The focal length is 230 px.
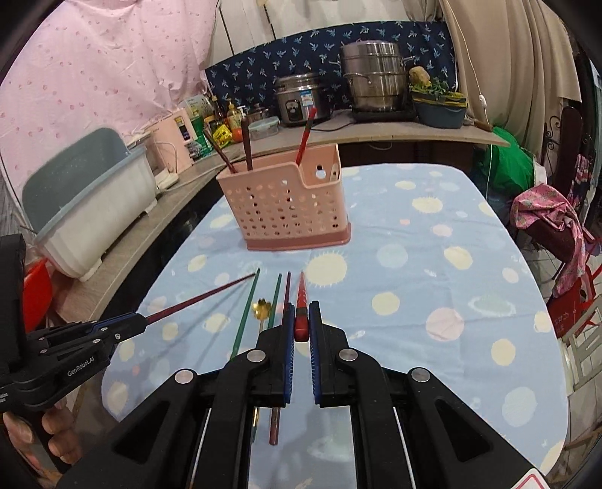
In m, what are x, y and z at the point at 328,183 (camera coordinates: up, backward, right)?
(0.093, -0.305, 0.035)

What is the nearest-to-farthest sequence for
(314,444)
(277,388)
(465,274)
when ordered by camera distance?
1. (277,388)
2. (314,444)
3. (465,274)

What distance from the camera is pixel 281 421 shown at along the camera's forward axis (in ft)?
0.626

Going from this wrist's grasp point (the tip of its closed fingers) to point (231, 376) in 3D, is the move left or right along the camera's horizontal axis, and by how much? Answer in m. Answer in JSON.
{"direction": "left", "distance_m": 0.024}

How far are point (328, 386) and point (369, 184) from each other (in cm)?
49.1

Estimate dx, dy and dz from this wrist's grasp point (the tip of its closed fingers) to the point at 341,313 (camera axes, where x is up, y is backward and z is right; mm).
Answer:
(-38, -147, 46)

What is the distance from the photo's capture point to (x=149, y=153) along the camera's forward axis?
0.668 metres

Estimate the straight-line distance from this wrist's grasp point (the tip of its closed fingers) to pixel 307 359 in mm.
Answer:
139

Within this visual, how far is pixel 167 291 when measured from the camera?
38.7cm

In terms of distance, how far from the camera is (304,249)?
1.251ft

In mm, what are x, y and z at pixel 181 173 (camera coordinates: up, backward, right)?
(308, -778, -469)

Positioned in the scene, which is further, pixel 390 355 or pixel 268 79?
pixel 268 79

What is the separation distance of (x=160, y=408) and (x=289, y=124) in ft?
3.748

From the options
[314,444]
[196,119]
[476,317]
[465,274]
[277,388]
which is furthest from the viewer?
[196,119]

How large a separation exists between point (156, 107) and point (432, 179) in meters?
1.141

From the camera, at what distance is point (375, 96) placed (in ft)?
2.484

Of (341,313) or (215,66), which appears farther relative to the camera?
(215,66)

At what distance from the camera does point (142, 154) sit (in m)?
0.485

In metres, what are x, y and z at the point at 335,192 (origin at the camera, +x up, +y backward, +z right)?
(0.084, -0.314, 0.045)

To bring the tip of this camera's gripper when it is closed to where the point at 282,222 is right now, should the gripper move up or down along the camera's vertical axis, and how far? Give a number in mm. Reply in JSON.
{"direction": "up", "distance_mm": 83}

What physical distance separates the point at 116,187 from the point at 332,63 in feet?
3.848

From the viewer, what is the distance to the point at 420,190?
434 mm

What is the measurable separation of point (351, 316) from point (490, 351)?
0.584 ft

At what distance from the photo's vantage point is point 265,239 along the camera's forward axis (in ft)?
1.285

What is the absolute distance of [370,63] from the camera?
660 millimetres

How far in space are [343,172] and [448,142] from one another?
1.758 ft
